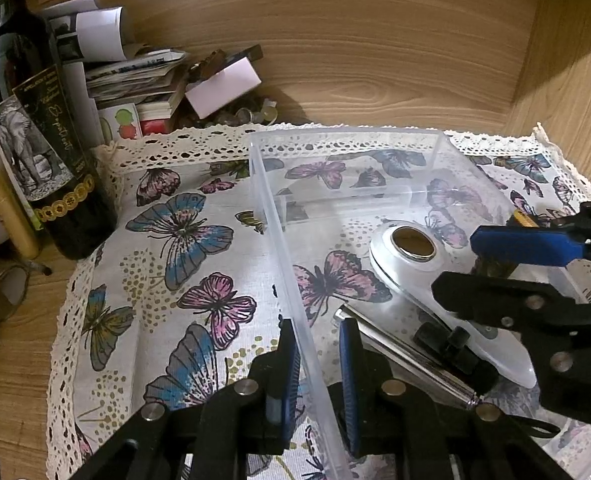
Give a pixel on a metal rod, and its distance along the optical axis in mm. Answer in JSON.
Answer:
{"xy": [402, 352], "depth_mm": 160}

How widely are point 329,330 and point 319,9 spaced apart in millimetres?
347

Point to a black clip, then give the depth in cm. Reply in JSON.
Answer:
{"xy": [447, 343], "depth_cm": 15.5}

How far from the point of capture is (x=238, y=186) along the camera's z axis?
0.279 metres

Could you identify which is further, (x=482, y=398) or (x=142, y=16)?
(x=142, y=16)

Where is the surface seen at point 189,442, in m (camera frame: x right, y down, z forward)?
(-0.029, 0.052, 0.064)

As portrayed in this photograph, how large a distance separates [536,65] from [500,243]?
0.443 metres

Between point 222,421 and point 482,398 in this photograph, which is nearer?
point 222,421

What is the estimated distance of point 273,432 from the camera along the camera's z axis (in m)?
0.065

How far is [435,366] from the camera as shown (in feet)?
0.494

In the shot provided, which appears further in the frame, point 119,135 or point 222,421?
point 119,135

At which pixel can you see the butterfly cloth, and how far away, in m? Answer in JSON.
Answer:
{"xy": [181, 278], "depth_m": 0.209}

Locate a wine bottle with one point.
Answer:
(36, 127)

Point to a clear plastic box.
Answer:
(272, 208)

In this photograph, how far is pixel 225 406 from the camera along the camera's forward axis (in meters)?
0.070

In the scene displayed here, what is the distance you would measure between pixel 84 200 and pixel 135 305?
0.101 meters

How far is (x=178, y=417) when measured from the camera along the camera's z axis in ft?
0.228

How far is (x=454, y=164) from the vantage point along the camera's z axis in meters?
0.223

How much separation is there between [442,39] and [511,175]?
215 mm

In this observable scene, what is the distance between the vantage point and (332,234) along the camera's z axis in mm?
244

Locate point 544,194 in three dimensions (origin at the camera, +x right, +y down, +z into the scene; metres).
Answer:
(0.331, -0.065, 0.310)

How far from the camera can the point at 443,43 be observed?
330mm
